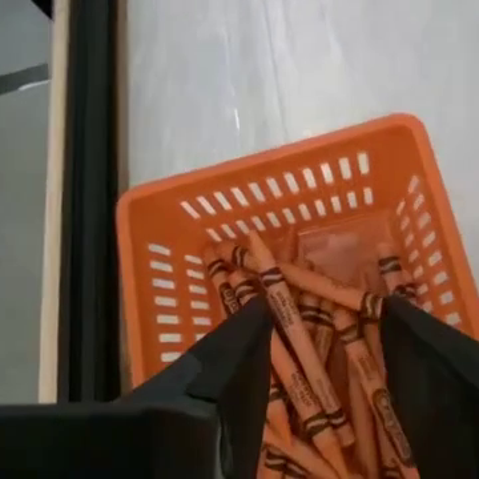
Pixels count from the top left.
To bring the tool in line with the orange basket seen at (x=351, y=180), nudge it right.
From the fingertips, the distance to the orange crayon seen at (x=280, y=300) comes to 7.3 cm.
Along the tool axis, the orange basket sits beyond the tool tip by 7.5 cm.
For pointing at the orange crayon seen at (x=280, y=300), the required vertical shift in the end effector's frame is down.
